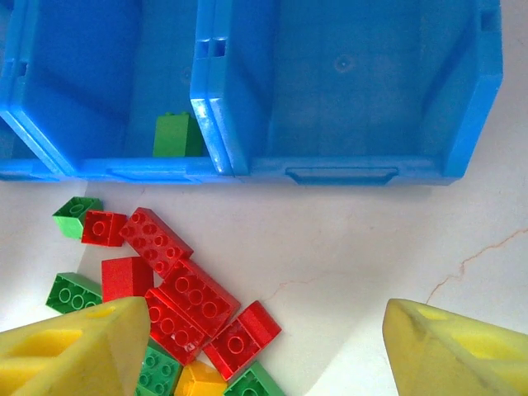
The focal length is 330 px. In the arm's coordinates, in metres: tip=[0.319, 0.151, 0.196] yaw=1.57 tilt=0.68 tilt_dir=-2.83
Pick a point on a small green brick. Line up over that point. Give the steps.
Small green brick: at (74, 293)
Spot straight below the gripper: (318, 276)
Gap right in the picture ≈ -0.223 m
Gap up in the picture ≈ -0.020 m
Picture right, in the arm's axes = (cos(yaw), sin(yaw)) = (cos(1.57), sin(1.57)) = (0.001, 1.000)
Picture up, in the arm's axes = (-sin(yaw), cos(yaw)) = (-1.000, 0.001)
Move = gap right × picture right + gap up × picture up = -0.223 × (0.001, 1.000) + (-0.020) × (-1.000, 0.001) = (0.020, -0.223) m
Target = tip + move = (0.319, 0.151) + (0.020, -0.223) = (0.339, -0.072) m
Distance to move = √(0.020² + (-0.223)²) = 0.224 m
Already lined up (within 0.02 m)? 0.224 ≥ 0.02, so no
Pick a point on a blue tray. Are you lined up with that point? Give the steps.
Blue tray: at (307, 91)
Spot straight below the gripper: (318, 276)
Gap right in the picture ≈ -0.006 m
Gap up in the picture ≈ 0.162 m
Picture right, in the arm's axes = (cos(yaw), sin(yaw)) = (cos(1.57), sin(1.57)) = (0.001, 1.000)
Picture up, in the arm's axes = (-sin(yaw), cos(yaw)) = (-1.000, 0.001)
Move = gap right × picture right + gap up × picture up = -0.006 × (0.001, 1.000) + 0.162 × (-1.000, 0.001) = (-0.162, -0.006) m
Target = tip + move = (0.319, 0.151) + (-0.162, -0.006) = (0.157, 0.145) m
Distance to move = √((-0.162)² + (-0.006)²) = 0.162 m
Lined up (within 0.02 m)? 0.162 ≥ 0.02, so no
